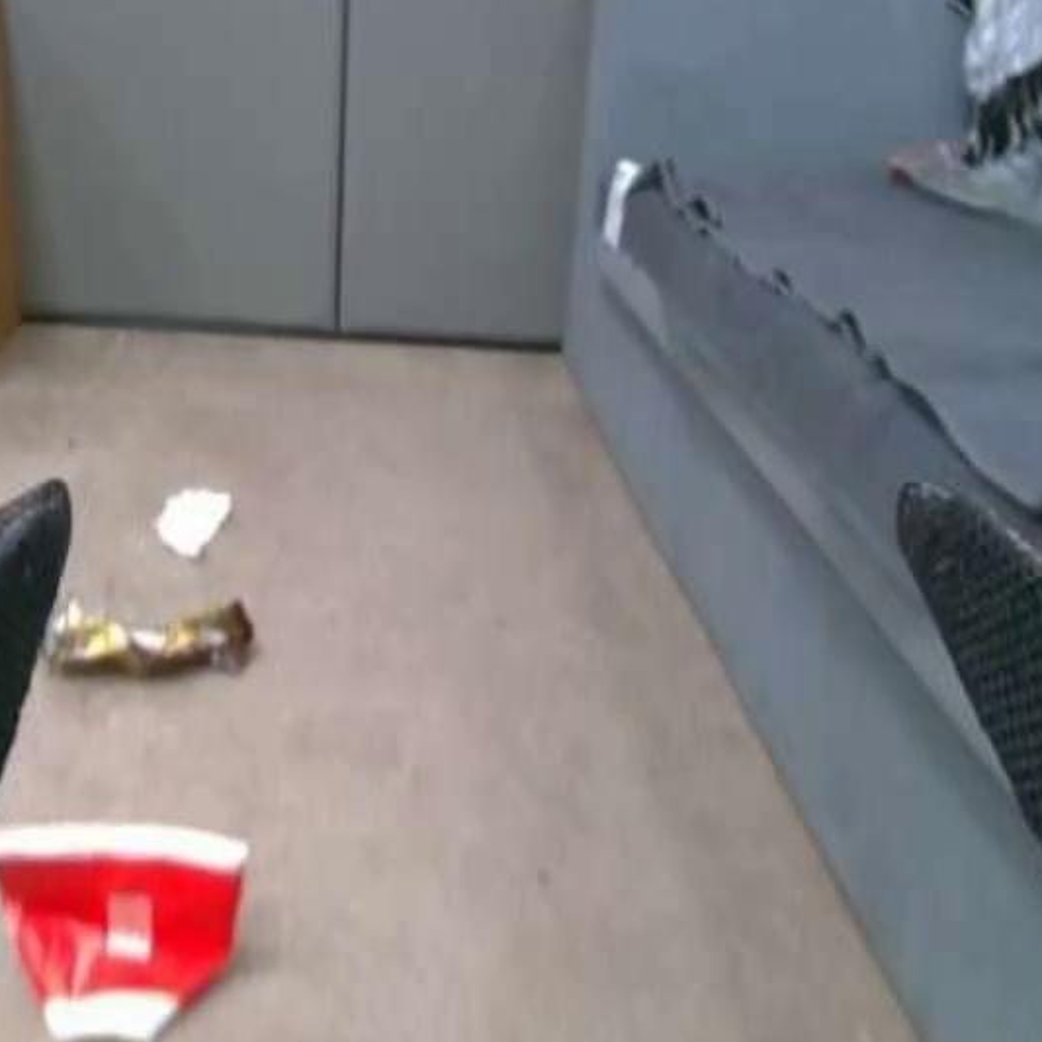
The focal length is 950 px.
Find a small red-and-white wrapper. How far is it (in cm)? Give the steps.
Pixel: (120, 910)
Opposite edges: (10, 934), (233, 934)
Size in the image = 233 - 10 = 223 px
Physical size ≈ 13.3 cm
Depth = focal length · physical size / size in the image = 950 · 13.3 / 223 = 56.7 cm
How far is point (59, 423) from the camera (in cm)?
127.7
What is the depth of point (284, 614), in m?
0.937
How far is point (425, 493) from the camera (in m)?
1.177
